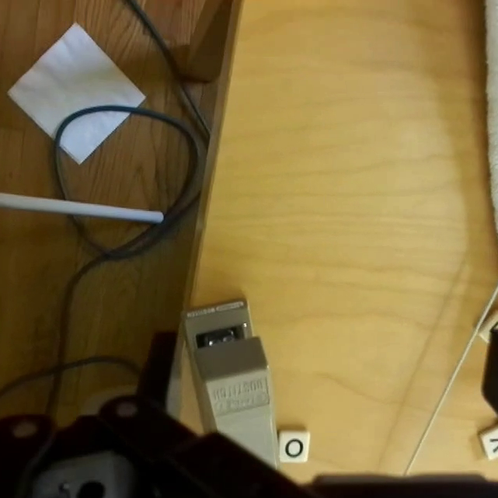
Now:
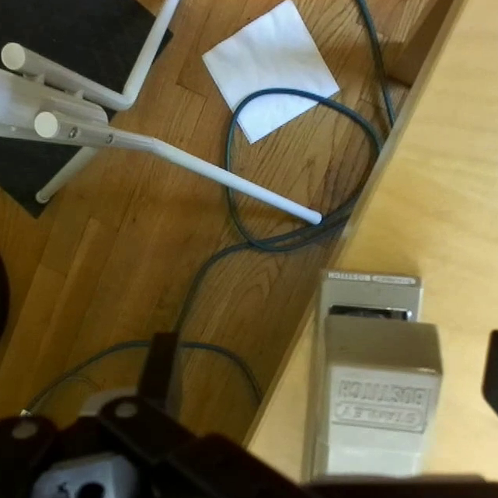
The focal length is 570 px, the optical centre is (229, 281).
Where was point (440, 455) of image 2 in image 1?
[292, 405]
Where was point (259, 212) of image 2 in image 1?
[105, 225]
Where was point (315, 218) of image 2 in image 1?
[158, 217]
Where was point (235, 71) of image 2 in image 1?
[44, 100]
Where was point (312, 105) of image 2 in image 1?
[125, 116]
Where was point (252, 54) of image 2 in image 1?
[55, 81]
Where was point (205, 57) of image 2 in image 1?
[10, 93]
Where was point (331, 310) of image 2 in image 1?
[197, 341]
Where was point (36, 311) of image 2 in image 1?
out of view
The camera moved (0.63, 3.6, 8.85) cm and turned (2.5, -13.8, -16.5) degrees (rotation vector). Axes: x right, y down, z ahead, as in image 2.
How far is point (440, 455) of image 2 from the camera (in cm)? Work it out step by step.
Same point in image 1: (292, 405)
Lens distortion: small
With the camera's turn undone = (292, 405) rotated by (-2.5, 13.8, 16.5) degrees = (392, 472)
Disparity in x = 392 - 440 = -48 px
Pixels from centre = 392 - 229 = 163 px
Depth = (focal length * move right - pixels from centre * move ahead) / disparity = (570 * 0.63 - 163 * 8.85) / (-48) = (359.1 - 1442.55) / (-48) = -1083.45 / (-48) = 22.6 cm
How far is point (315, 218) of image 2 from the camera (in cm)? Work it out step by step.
Same point in image 1: (158, 217)
Lens distortion: small
With the camera's turn undone = (158, 217) rotated by (-2.5, 13.8, 16.5) degrees = (312, 244)
Disparity in y = 244 - 218 = 26 px
Pixels from centre = 244 - 281 = -37 px
Depth = (focal length * move down - pixels from centre * move ahead) / disparity = (570 * 3.6 - (-37) * 8.85) / 26 = (2052 - (-327.45)) / 26 = 2379.45 / 26 = 91.5 cm
